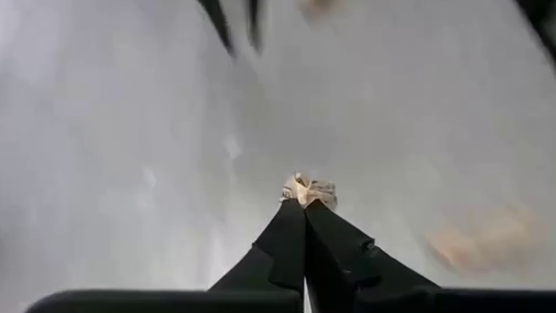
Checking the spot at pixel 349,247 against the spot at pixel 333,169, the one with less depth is the spot at pixel 349,247.
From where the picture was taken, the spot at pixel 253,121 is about 33.5 centimeters away.
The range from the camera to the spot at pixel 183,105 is 35.2 centimeters.
